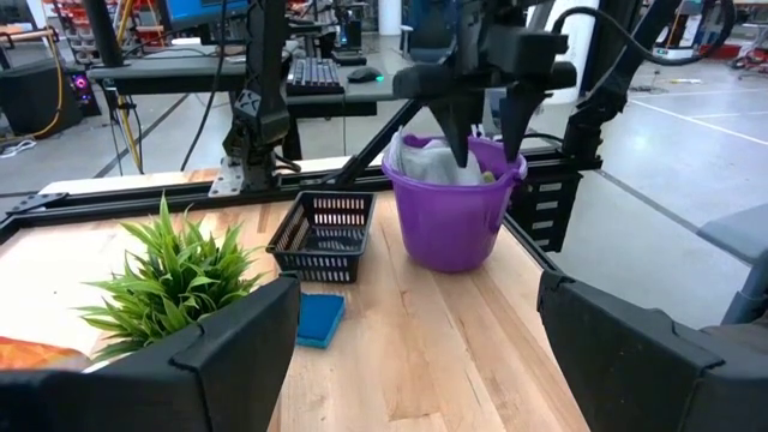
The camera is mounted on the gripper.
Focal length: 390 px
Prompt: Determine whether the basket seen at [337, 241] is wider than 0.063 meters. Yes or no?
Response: yes

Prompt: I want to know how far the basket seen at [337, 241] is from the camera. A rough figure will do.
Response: approximately 0.54 meters

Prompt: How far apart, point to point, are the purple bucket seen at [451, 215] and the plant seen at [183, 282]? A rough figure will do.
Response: approximately 0.27 meters

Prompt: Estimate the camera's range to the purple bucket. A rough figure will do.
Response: approximately 0.43 meters

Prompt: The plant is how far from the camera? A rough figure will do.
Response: approximately 0.27 meters

